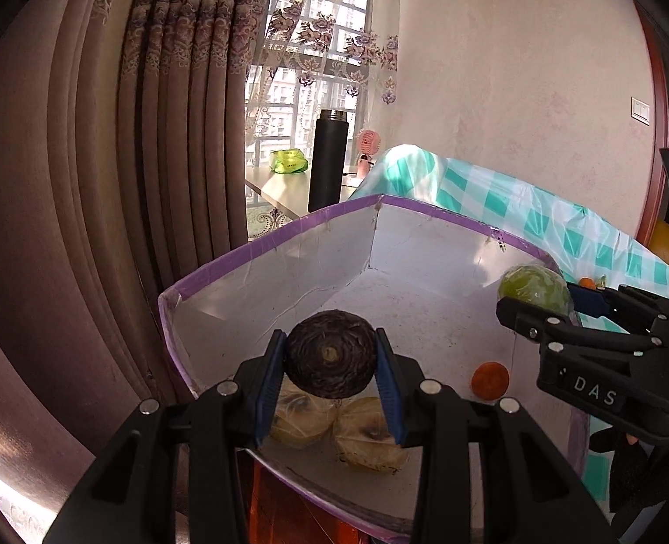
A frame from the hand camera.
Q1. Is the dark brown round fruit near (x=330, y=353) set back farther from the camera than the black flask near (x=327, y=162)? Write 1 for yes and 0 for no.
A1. 0

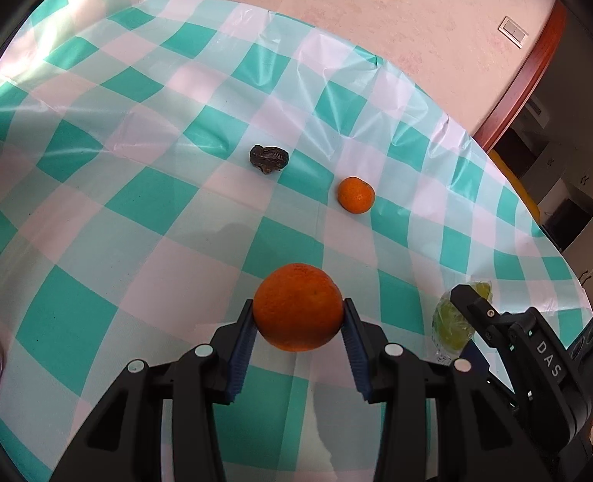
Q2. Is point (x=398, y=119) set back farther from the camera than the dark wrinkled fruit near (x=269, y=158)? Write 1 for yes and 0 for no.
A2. 1

